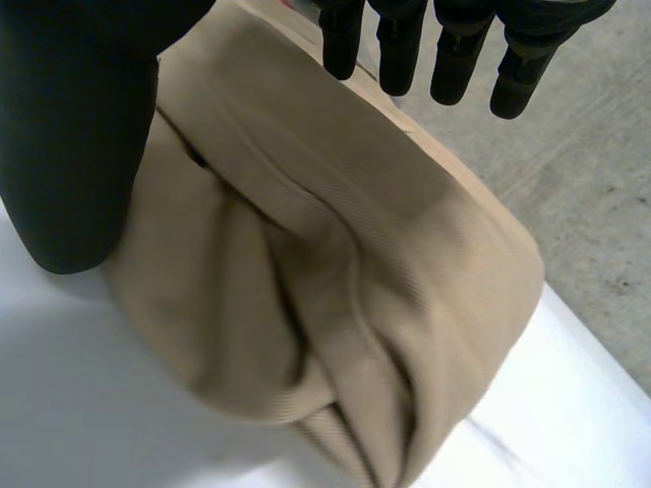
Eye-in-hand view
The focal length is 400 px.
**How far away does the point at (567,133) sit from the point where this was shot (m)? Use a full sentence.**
The camera is separated from the point at (567,133) by 0.61 metres.

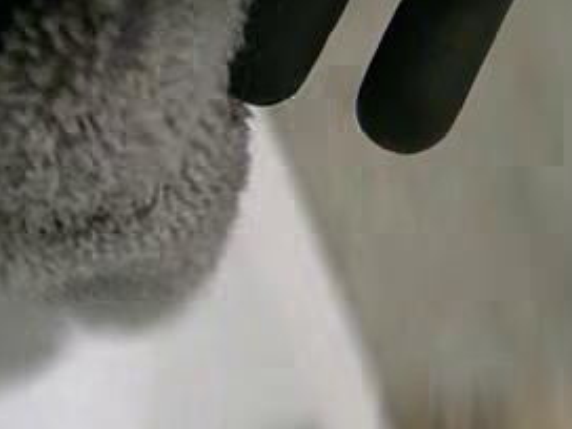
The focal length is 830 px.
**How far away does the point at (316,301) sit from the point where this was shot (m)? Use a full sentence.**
The camera is separated from the point at (316,301) by 0.60 metres.

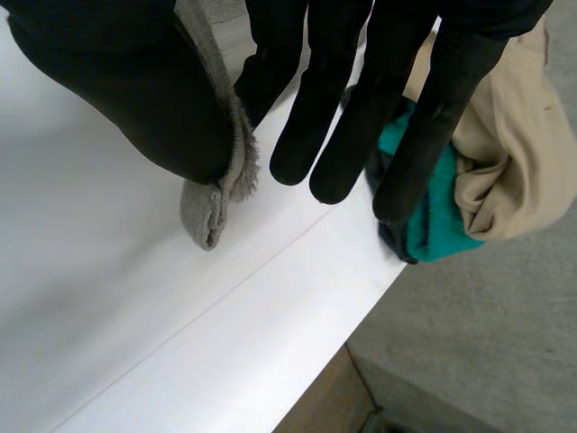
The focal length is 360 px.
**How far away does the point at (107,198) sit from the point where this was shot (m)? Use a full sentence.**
The camera is separated from the point at (107,198) by 0.22 metres.

